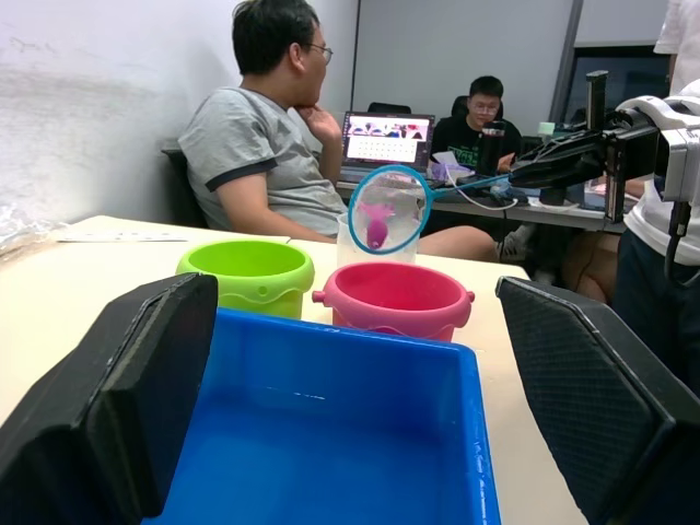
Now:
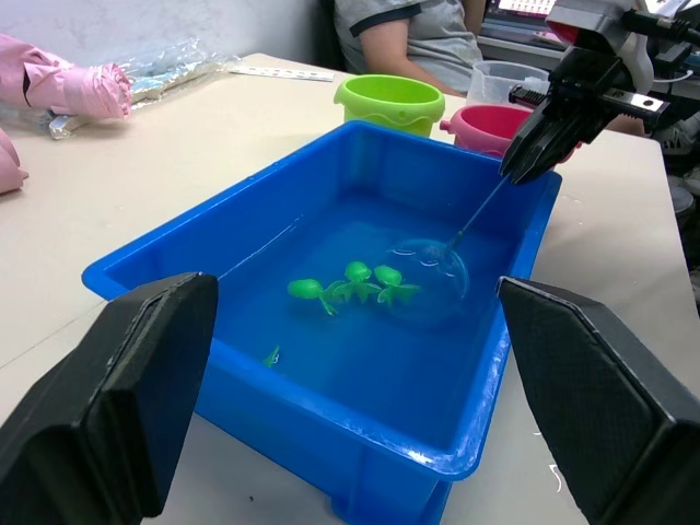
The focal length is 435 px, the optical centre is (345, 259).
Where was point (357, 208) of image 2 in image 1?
[217, 422]
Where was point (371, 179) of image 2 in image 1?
[233, 378]
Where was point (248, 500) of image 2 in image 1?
out of view
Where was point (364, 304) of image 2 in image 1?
out of view
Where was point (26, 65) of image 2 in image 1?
out of view
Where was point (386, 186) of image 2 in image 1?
[255, 385]
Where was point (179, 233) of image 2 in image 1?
out of view
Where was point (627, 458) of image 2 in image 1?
on the gripper
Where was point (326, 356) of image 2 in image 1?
out of view
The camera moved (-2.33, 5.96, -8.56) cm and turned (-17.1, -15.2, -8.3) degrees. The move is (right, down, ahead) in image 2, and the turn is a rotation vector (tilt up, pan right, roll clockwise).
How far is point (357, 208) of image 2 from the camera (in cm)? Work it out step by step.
In image 1: (217, 422)
Lens distortion: small
With the camera's turn undone = (217, 422) rotated by (17.1, 15.2, 8.3) degrees = (329, 271)
Disparity in y = 271 - 208 = 63 px
Pixels from centre = 271 - 259 = 12 px
Depth = (focal length * move down - pixels from centre * move ahead) / disparity = (435 * 5.96 - 12 * (-8.56)) / 63 = (2592.6 - (-102.72)) / 63 = 2695.32 / 63 = 42.8 cm
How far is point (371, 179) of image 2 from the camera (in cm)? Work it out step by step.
In image 1: (233, 378)
Lens distortion: small
With the camera's turn undone = (233, 378) rotated by (17.1, 15.2, 8.3) degrees = (347, 235)
Disparity in y = 235 - 179 = 56 px
Pixels from centre = 235 - 259 = -24 px
Depth = (focal length * move down - pixels from centre * move ahead) / disparity = (435 * 5.96 - (-24) * (-8.56)) / 56 = (2592.6 - 205.44) / 56 = 2387.16 / 56 = 42.6 cm
